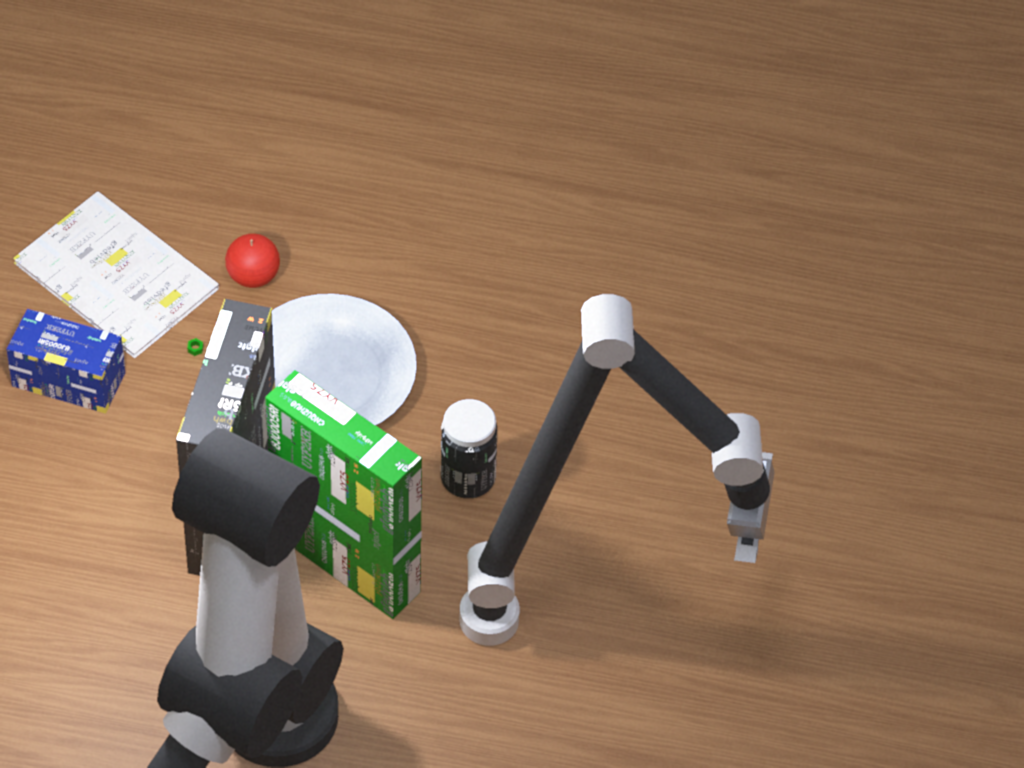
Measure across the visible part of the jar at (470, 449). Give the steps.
Actual size: about 6.7 cm
Opposite edges: (441, 449), (496, 449)
Size in the image = 496 - 441 = 55 px
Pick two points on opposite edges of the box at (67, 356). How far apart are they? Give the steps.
Actual size: about 10.1 cm
Opposite edges: (55, 398), (77, 323)
Size in the image = sqrt((77 - 55)^2 + (398 - 323)^2) = 78 px
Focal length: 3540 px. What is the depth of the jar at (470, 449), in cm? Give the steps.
Distance from the camera = focal length * actual size / size in the image = 3540 * 6.7 / 55 = 431.2 cm
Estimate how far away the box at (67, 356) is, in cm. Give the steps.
Distance from the camera = focal length * actual size / size in the image = 3540 * 10.1 / 78 = 458.4 cm
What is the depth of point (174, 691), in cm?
382.8
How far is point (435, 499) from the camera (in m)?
4.413
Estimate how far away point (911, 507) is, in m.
4.425
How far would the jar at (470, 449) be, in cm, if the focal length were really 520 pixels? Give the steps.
Distance from the camera = focal length * actual size / size in the image = 520 * 6.7 / 55 = 63.3 cm
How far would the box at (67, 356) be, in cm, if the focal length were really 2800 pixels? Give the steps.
Distance from the camera = focal length * actual size / size in the image = 2800 * 10.1 / 78 = 362.6 cm
